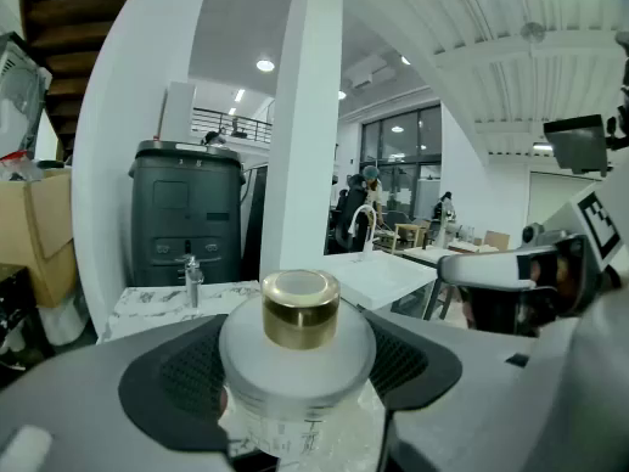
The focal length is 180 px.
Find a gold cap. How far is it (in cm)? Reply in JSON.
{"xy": [299, 312], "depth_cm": 6.0}
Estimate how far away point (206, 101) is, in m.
4.546
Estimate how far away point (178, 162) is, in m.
0.718
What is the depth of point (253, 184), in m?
1.295
